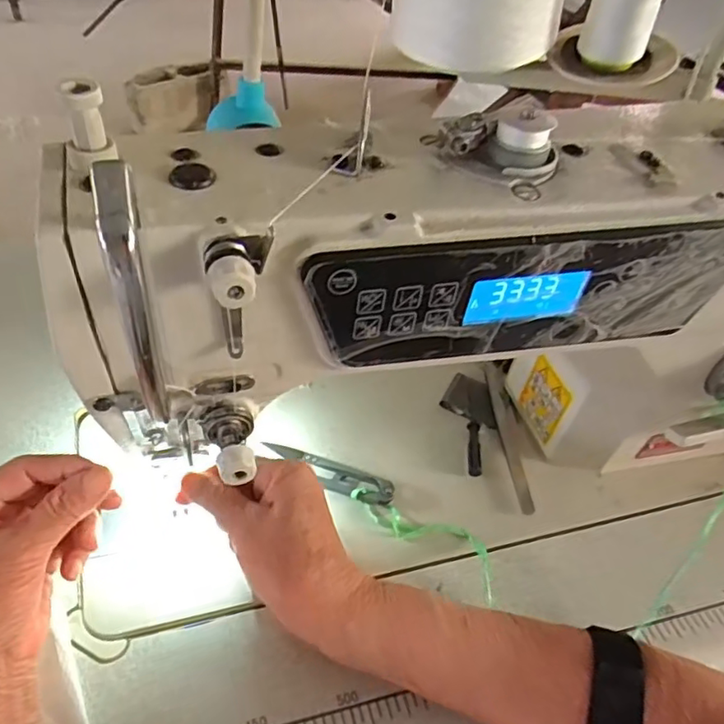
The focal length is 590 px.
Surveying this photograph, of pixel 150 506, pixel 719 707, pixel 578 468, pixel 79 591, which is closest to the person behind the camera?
pixel 719 707

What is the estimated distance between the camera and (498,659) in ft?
0.875

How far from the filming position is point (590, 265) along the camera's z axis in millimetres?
269

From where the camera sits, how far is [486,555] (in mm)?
364

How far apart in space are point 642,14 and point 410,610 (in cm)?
54.6

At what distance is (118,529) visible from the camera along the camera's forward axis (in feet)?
1.159

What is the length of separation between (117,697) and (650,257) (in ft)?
1.098

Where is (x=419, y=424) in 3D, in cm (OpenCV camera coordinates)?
(4.1, 4.9, 44.2)

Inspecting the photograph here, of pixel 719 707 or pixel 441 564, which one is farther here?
pixel 441 564

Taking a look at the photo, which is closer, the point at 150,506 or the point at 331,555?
the point at 331,555

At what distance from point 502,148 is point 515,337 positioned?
3.27 inches

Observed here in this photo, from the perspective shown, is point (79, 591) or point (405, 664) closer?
point (405, 664)

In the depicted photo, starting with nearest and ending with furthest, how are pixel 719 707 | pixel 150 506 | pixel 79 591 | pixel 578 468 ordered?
pixel 719 707 < pixel 79 591 < pixel 150 506 < pixel 578 468

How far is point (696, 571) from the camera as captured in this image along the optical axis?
0.370 meters

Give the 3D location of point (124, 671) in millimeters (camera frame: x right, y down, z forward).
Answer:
(-128, 167, 295)

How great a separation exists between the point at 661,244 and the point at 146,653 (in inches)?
12.82

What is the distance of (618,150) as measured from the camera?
0.287 meters

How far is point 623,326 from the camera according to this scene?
0.302 meters

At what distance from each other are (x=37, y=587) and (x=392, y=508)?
0.703 feet

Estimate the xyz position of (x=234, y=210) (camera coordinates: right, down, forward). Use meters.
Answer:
(-0.047, -0.054, 0.222)

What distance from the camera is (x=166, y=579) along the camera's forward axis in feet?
1.102

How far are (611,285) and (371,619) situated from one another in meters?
0.190

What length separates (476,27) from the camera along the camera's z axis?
571 millimetres
